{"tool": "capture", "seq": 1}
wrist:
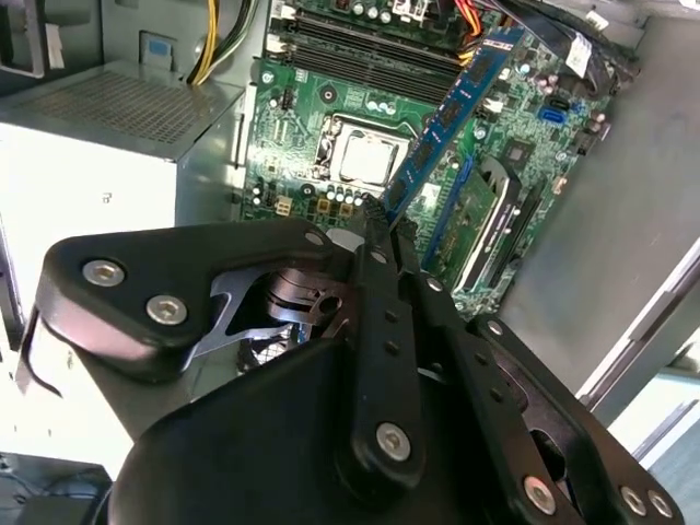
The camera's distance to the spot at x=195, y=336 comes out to 7.2 cm.
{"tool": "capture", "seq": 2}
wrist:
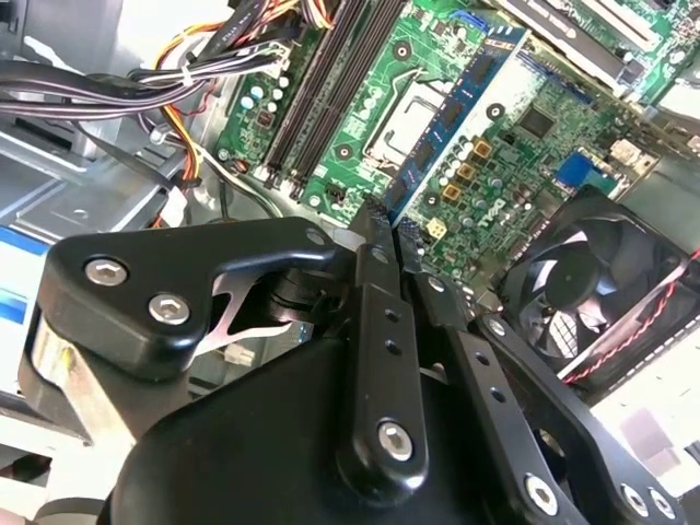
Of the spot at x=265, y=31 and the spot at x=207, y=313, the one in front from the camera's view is the spot at x=207, y=313.
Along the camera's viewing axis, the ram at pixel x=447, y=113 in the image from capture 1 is 15.6 cm out.
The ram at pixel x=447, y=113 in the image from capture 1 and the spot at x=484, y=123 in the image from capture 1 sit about 17.4 cm from each other.
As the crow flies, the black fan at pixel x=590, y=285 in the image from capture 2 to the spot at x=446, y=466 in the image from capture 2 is 19.8 cm.
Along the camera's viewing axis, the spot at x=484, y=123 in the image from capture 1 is 31.2 cm out.
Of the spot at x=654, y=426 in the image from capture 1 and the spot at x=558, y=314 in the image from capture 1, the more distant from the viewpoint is the spot at x=654, y=426 in the image from capture 1.
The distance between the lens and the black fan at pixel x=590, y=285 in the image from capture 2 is 23.2 cm.
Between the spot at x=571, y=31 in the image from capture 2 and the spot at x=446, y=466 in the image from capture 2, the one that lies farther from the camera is the spot at x=571, y=31 in the image from capture 2.
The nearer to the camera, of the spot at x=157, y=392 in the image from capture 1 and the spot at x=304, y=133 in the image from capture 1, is the spot at x=157, y=392 in the image from capture 1.
